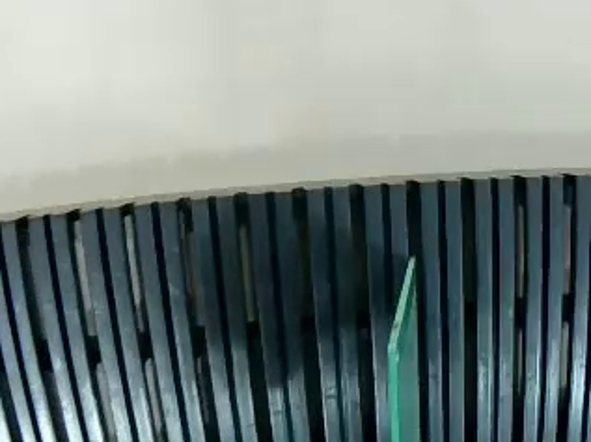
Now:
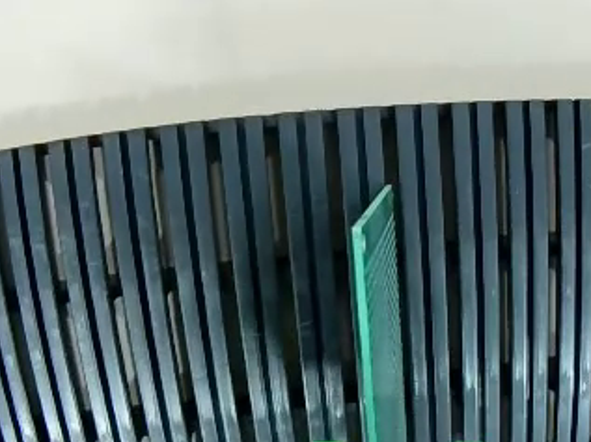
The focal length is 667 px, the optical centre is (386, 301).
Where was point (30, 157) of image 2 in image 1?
[62, 224]
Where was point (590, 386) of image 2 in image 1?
out of view
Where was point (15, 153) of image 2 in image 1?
[47, 220]
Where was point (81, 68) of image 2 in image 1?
[108, 128]
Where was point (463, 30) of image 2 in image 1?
[485, 97]
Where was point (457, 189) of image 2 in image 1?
[477, 260]
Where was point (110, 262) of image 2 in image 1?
[141, 323]
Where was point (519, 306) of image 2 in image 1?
[532, 370]
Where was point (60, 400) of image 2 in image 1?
out of view
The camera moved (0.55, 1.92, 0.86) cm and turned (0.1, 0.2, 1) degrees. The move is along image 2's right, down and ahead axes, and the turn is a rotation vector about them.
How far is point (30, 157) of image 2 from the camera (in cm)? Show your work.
In image 1: (62, 224)
Lens distortion: too large to triangulate
Depth ≈ 16.1 cm
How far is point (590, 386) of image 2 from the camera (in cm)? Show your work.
In image 1: out of view, so can't triangulate
Depth ≈ 20.7 cm
